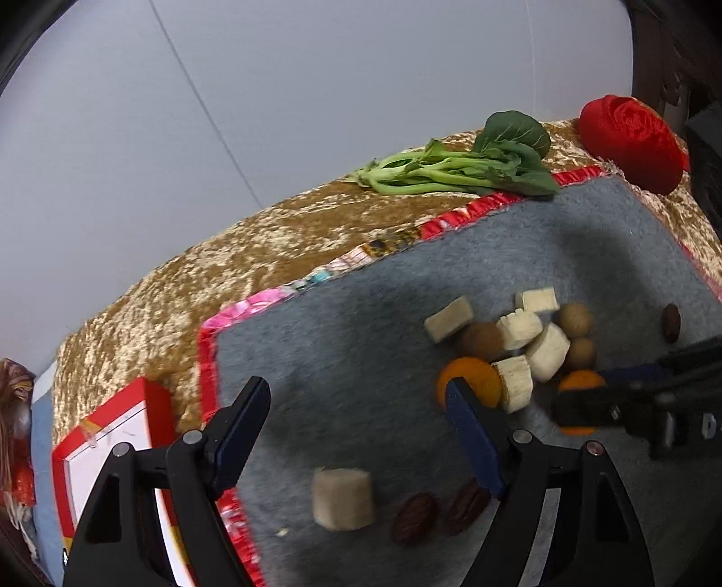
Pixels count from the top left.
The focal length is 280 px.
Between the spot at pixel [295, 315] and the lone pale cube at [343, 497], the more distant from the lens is the spot at pixel [295, 315].
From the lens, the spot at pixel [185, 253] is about 26.1 centimeters away.
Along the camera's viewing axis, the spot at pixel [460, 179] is 20.6 centimeters out.
